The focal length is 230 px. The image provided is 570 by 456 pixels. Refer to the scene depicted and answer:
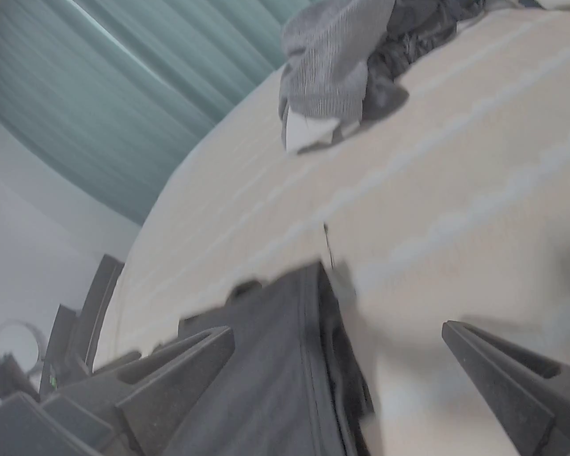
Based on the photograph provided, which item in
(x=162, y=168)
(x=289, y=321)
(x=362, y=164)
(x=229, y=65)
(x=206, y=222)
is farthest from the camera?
(x=162, y=168)

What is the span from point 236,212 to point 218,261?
78 mm

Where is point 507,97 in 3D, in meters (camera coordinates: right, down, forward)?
(0.168, -0.102, 0.108)

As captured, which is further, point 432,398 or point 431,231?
point 431,231

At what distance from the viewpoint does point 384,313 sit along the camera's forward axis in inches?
4.69

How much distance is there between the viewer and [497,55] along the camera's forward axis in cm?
12.5

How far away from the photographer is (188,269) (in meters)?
0.376

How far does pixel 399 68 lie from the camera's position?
0.702 ft

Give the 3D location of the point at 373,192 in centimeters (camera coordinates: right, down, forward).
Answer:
(6.9, -2.7, 16.9)

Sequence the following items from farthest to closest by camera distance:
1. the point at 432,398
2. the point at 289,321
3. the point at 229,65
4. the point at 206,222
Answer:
the point at 229,65 → the point at 206,222 → the point at 289,321 → the point at 432,398

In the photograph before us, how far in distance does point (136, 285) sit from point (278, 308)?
67.3cm

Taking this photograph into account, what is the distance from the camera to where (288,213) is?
239 millimetres

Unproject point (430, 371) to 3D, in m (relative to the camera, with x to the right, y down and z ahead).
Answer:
(0.067, 0.072, 0.086)

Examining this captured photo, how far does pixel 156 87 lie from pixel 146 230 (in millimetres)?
1012

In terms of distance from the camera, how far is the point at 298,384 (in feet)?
0.384

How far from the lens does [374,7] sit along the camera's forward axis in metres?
0.171

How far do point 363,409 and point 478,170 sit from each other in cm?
15.7

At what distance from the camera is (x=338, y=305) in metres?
0.138

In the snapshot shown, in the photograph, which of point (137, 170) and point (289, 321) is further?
point (137, 170)

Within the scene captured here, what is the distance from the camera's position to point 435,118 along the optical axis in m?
0.154

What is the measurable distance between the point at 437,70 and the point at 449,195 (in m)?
0.176

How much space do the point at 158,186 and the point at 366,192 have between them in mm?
2236

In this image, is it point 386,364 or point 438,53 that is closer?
point 386,364
